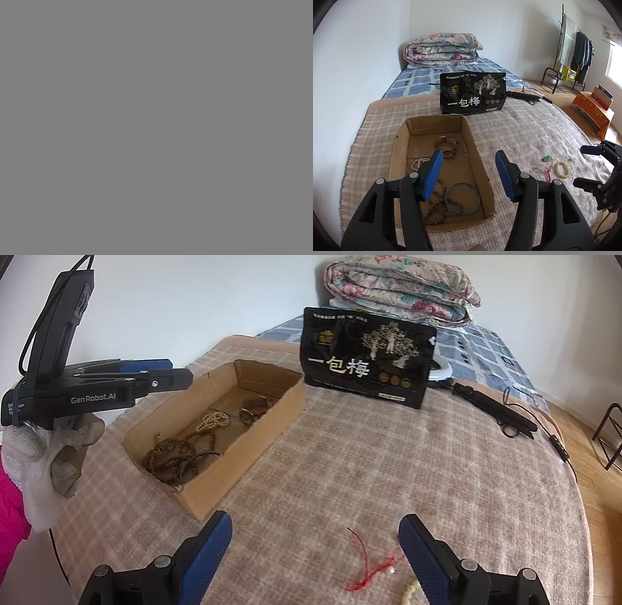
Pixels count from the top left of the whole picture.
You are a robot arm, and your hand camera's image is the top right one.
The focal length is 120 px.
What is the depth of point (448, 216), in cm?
16.9
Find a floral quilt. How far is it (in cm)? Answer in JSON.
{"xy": [440, 48], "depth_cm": 90.6}
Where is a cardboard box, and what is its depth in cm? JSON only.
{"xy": [477, 154], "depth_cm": 23.0}
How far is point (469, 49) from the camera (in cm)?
97.0
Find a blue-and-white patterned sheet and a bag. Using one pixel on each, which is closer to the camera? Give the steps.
Blue-and-white patterned sheet: at (421, 81), depth ≈ 69.3 cm
Bag: at (473, 94), depth ≈ 38.9 cm
Depths: 38.9 < 69.3
Closer to the camera: bag
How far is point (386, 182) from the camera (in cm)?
6.4
